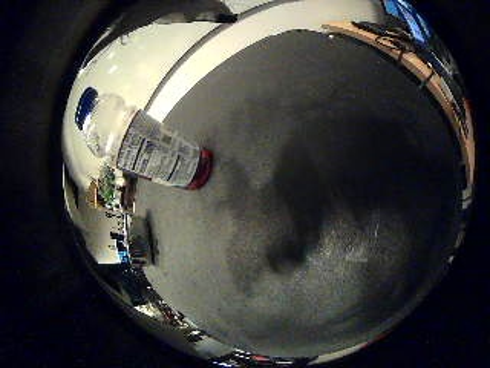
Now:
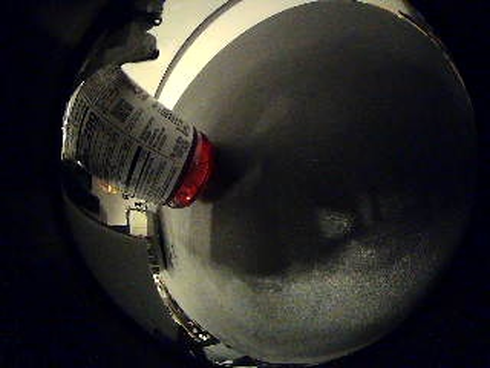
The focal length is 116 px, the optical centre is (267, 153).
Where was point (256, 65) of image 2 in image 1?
[205, 119]
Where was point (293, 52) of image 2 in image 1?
[220, 114]
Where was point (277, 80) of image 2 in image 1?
[209, 135]
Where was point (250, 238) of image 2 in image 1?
[192, 207]
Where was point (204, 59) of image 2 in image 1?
[180, 91]
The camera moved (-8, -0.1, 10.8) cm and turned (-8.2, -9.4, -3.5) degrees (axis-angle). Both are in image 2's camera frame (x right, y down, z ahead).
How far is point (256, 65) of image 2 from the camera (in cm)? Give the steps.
Same point in image 1: (205, 119)
Lens distortion: too large to triangulate
Estimated depth ~ 12.8 cm
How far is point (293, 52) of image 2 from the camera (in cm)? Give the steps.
Same point in image 1: (220, 114)
Lens distortion: too large to triangulate
Estimated depth ~ 9.8 cm
